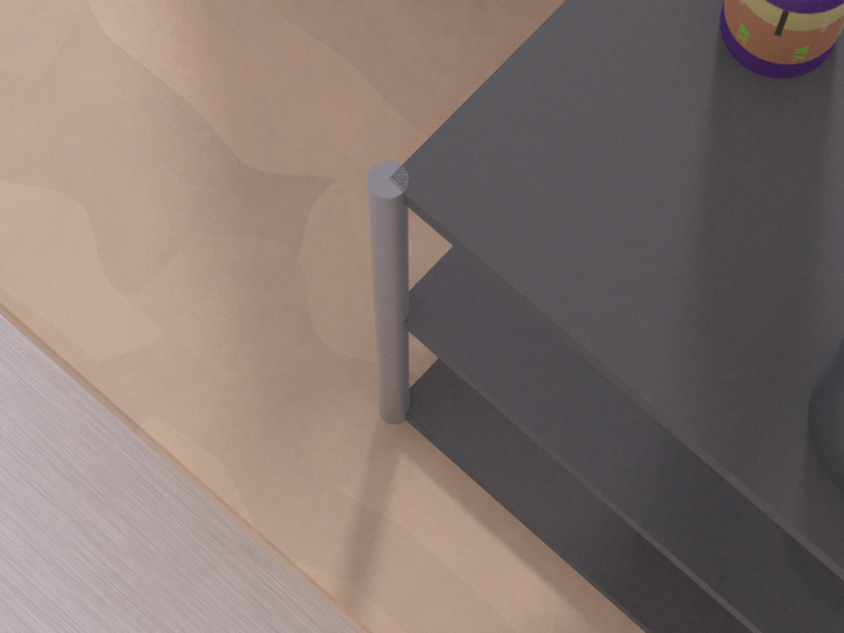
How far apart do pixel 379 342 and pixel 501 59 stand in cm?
28.3

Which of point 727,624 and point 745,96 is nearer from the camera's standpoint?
point 745,96

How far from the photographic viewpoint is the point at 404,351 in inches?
43.87

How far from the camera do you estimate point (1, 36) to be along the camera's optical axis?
1318mm

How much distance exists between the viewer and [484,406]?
1.232 metres

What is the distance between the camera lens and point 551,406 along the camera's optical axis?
1.052 meters

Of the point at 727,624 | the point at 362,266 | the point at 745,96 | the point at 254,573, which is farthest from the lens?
the point at 254,573

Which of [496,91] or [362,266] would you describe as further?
[362,266]

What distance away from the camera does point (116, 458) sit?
6.607 ft

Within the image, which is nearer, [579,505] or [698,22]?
[698,22]

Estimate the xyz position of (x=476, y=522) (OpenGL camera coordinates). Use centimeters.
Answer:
(3.1, -11.9, -122.2)

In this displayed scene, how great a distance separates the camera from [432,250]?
1.275m

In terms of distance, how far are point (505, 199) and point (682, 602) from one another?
1.241ft

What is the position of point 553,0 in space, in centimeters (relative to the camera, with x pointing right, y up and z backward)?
(8.2, 19.7, -132.8)

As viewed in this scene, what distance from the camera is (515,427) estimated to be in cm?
122.8

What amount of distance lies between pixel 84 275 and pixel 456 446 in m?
0.246

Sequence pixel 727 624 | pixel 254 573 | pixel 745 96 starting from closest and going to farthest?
pixel 745 96 → pixel 727 624 → pixel 254 573

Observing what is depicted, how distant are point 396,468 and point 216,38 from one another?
296mm

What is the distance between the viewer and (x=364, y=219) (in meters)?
1.281

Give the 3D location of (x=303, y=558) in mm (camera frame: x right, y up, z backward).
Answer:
(-68, -138, -1215)

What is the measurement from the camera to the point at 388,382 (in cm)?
116.0

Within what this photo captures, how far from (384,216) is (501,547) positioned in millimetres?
349

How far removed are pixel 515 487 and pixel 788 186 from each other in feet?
1.189
